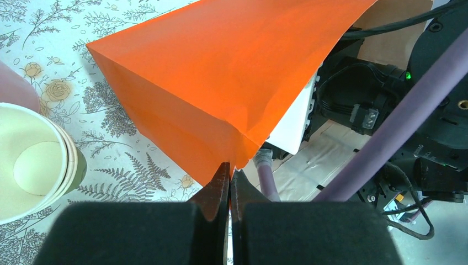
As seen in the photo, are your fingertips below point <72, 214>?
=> No.
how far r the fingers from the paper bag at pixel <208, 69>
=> 6.6cm.
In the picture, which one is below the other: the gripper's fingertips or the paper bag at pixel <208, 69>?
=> The gripper's fingertips.
